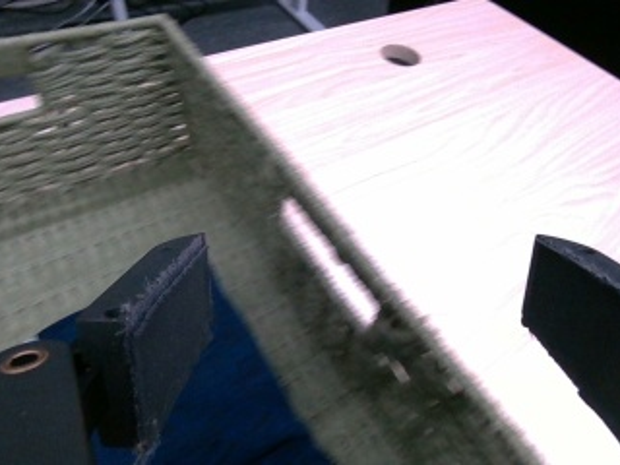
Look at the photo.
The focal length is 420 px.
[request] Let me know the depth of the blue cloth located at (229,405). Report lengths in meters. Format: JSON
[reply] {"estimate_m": 0.243}
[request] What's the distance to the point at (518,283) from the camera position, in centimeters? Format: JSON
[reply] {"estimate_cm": 31.9}
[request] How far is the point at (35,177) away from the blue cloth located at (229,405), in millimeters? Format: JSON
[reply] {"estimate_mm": 214}
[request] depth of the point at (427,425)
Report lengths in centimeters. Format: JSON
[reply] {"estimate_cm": 18.7}
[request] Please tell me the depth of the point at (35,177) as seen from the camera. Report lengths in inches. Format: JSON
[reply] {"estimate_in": 12.2}
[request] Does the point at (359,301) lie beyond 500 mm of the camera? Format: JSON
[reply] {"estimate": false}
